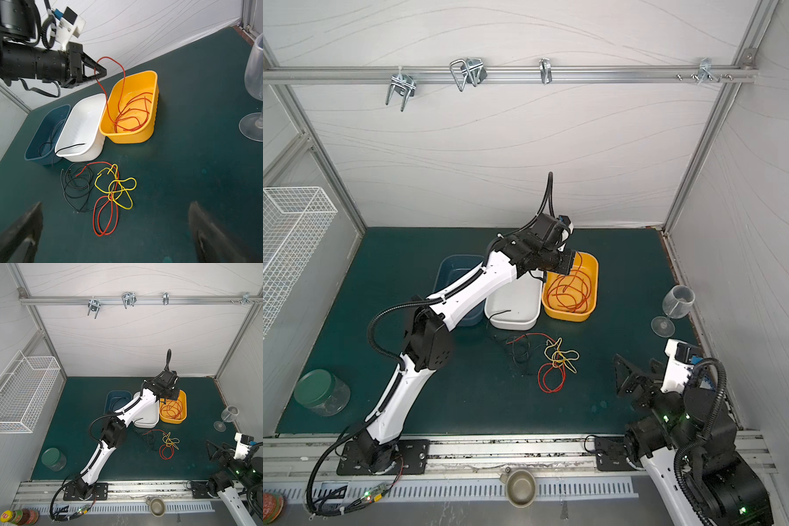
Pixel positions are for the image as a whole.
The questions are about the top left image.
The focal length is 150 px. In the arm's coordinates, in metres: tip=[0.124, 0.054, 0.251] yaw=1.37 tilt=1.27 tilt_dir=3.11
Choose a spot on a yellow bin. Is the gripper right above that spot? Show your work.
Yellow bin: pixel (130, 136)
Spot straight below the gripper: (179, 251)
Gap right in the image: about -0.050 m
Gap up in the image: about 0.219 m
Image right, in the arm's axes = (cos(yaw), sin(yaw)) = (cos(1.37), sin(1.37)) = (0.199, 0.980)
Image up, in the arm's axes = (-sin(yaw), cos(yaw)) = (-0.980, 0.199)
Move = gap right * image right + gap up * image up = -0.050 * (0.199, 0.980) + 0.219 * (-0.980, 0.199) = (-0.225, -0.005) m
New position = tip + move = (0.124, 0.054) + (-0.225, -0.005) = (-0.101, 0.049) m
Distance to move = sqrt((-0.225)^2 + (-0.005)^2) = 0.225 m
Lined up (within 0.02 m)? 0.225 >= 0.02, so no
